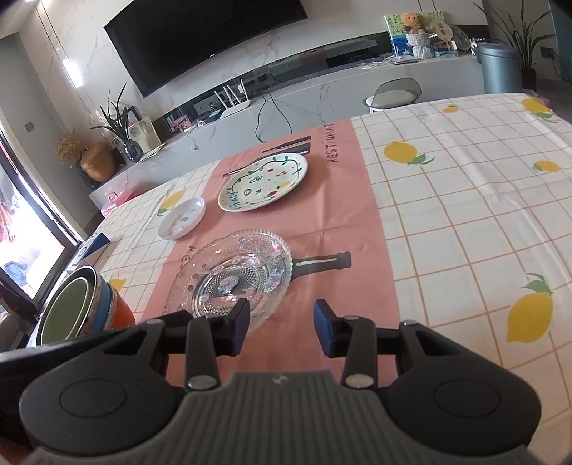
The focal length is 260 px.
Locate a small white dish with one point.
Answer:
(182, 218)

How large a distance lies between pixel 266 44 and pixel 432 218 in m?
1.602

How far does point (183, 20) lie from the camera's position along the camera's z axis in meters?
1.121

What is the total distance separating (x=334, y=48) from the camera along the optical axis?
128.4cm

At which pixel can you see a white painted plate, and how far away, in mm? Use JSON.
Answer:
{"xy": [263, 182], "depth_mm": 402}

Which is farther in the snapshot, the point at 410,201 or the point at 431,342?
the point at 410,201

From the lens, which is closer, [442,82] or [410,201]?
[410,201]

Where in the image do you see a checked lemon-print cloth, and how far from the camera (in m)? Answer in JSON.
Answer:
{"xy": [465, 215], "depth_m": 0.219}

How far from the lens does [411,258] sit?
0.708 feet

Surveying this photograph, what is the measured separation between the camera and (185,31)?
1175 millimetres

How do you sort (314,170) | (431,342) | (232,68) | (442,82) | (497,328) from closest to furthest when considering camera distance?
(431,342), (497,328), (314,170), (442,82), (232,68)

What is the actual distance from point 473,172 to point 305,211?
215 mm

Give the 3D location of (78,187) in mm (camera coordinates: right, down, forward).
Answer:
(-1961, -515, 2004)

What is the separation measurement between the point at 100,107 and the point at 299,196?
215.9 cm

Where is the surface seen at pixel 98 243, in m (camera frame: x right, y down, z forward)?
(-0.419, 0.005, 0.511)

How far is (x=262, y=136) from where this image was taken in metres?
1.504

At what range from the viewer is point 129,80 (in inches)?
58.13

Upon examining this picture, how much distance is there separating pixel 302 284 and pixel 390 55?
5.484 feet

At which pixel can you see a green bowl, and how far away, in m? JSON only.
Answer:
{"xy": [68, 308], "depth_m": 0.223}

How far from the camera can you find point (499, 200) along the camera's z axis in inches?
8.19

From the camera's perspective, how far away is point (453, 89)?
1083 millimetres
